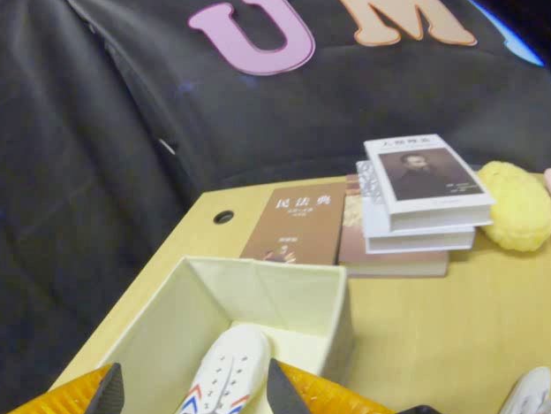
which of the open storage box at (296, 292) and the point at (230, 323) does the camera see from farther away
the point at (230, 323)
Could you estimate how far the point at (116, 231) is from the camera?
79.1 centimetres
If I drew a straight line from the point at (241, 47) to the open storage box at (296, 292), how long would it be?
73.5 centimetres
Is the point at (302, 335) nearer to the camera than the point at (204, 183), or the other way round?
the point at (302, 335)
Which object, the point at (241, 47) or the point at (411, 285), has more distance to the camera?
the point at (241, 47)
